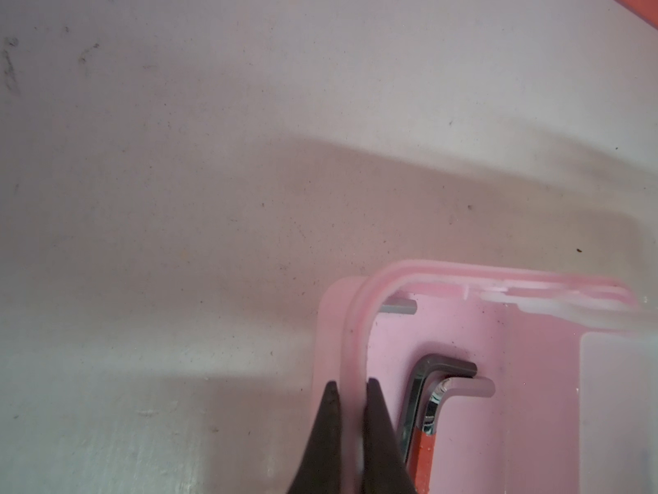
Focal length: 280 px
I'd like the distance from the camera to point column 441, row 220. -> The depth is 0.177 meters.
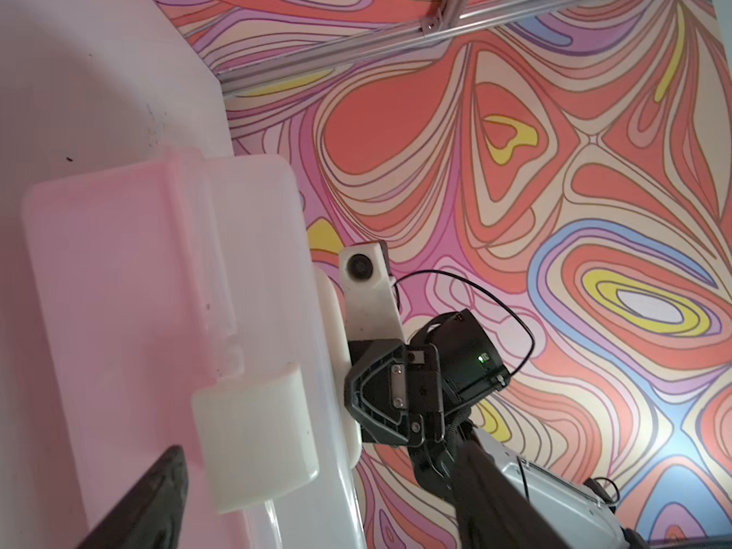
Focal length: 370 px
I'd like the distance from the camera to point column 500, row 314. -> The depth is 0.771 meters.
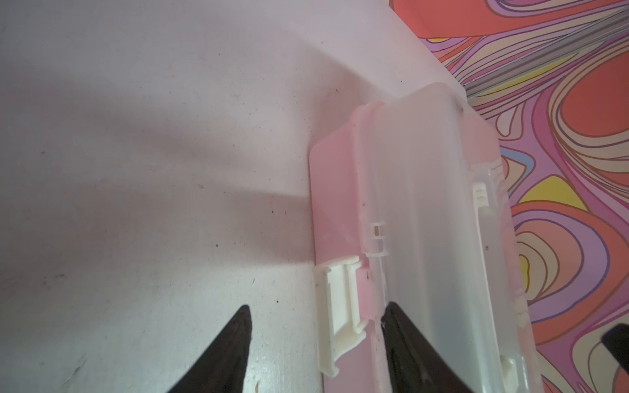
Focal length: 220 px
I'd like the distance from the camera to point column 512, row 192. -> The depth is 0.610 meters.
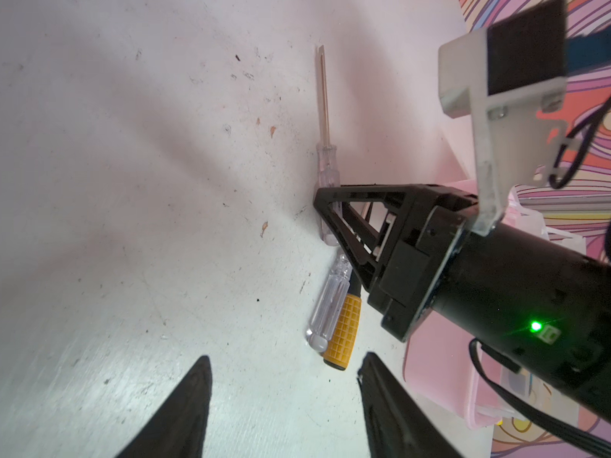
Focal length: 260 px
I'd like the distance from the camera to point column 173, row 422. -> The depth is 0.064 meters.
